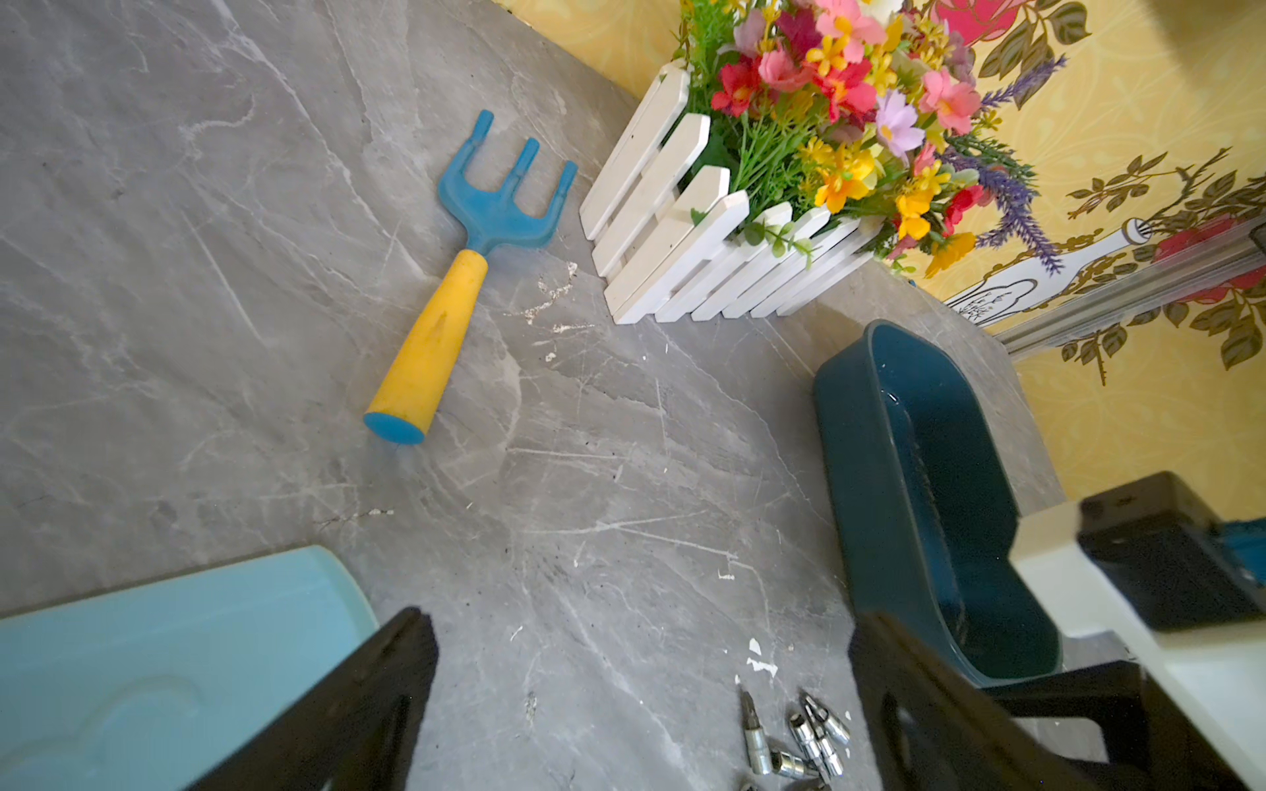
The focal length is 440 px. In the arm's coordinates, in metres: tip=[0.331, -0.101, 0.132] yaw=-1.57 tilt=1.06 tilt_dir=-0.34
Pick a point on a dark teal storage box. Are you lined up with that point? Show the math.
Dark teal storage box: pixel (899, 561)
Spot straight below the gripper: (484, 636)
Offset right in the picture ≈ 0.241 m
Offset up in the picture ≈ 0.039 m
Picture right, in the arm's axes = (cos(yaw), sin(yaw)) = (cos(-1.57), sin(-1.57)) = (0.001, -1.000)
Picture up, in the arm's axes = (-sin(yaw), cos(yaw)) = (1.000, 0.001)
Move = offset right × picture right + offset up × picture up = 0.241 × (0.001, -1.000) + 0.039 × (1.000, 0.001) = (0.039, -0.241) m
Goal = tip + move = (0.331, -0.101) + (0.039, -0.241) = (0.370, -0.342) m
Distance to move = √(0.039² + (-0.241)²) = 0.244 m
Lined up (within 0.02 m)? 0.244 ≥ 0.02, so no
